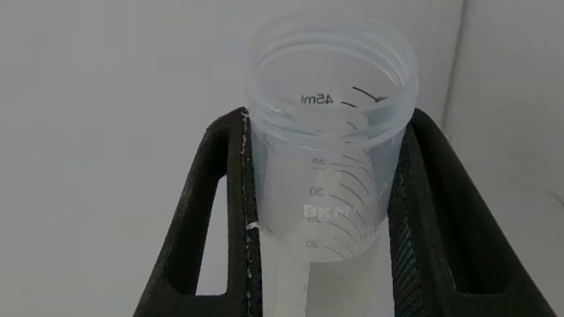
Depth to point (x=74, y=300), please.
Approximately 39.5 cm.
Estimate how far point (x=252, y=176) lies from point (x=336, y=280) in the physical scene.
Approximately 4.5 cm.
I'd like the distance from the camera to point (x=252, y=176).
Approximately 14.8 cm.
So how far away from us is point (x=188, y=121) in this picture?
Approximately 34.7 cm.
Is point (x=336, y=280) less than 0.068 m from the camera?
No.
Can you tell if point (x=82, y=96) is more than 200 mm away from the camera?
Yes.
